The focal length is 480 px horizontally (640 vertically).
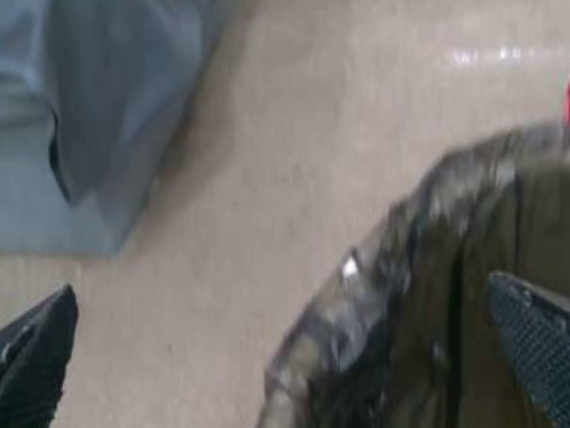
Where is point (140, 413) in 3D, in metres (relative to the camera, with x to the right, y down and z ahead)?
(-0.137, 0.141, 0.431)

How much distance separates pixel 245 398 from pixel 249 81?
1.509ft

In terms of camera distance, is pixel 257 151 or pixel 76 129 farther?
pixel 257 151

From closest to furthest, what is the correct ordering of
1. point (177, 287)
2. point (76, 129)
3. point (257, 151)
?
1. point (76, 129)
2. point (177, 287)
3. point (257, 151)

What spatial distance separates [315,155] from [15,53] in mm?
372

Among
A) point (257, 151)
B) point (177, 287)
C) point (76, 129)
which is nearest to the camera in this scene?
point (76, 129)

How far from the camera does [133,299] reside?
1.718 ft

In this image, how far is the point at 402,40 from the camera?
82.5cm

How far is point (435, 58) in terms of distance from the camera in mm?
780

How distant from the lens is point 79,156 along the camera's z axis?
433 millimetres

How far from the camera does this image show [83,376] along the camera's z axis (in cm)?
46.6

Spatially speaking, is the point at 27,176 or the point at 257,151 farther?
the point at 257,151

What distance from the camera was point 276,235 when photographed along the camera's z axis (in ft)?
1.840

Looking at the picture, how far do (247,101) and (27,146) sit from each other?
1.162 feet

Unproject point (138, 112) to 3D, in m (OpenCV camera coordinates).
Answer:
(-0.155, -0.079, 0.500)

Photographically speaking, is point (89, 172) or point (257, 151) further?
point (257, 151)

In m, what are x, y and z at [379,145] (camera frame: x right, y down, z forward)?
(0.120, -0.065, 0.646)

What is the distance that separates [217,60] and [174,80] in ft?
1.012

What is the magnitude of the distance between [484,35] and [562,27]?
0.375ft

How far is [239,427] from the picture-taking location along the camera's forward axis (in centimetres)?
41.6

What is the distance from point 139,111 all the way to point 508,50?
0.568 metres

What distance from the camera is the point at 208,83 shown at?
31.78 inches

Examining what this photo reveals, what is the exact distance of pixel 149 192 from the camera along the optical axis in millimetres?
642
